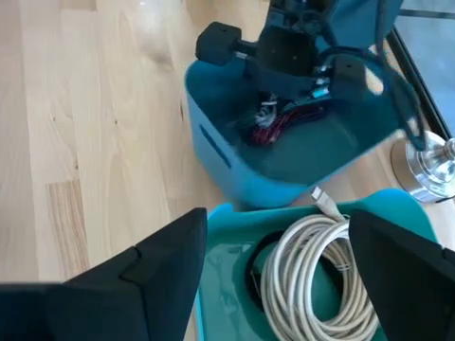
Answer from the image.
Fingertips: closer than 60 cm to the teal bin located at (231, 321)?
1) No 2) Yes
2) Yes
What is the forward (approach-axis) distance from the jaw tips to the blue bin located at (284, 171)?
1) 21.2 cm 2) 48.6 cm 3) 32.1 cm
3) 32.1 cm
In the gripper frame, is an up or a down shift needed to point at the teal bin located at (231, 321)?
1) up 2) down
2) down
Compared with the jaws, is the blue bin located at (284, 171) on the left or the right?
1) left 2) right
2) right
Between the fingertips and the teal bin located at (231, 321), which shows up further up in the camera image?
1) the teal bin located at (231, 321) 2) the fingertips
2) the fingertips
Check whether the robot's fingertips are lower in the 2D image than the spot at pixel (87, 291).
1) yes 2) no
2) no
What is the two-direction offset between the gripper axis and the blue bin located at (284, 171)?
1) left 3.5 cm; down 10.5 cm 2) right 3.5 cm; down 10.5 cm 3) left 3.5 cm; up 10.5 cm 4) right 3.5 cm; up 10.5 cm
2) right 3.5 cm; down 10.5 cm
